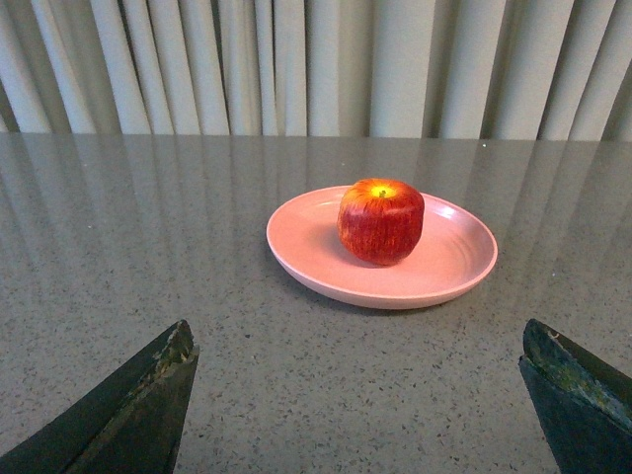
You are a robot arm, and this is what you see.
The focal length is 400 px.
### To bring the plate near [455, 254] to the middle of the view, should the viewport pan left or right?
right

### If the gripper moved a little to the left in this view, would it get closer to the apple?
no

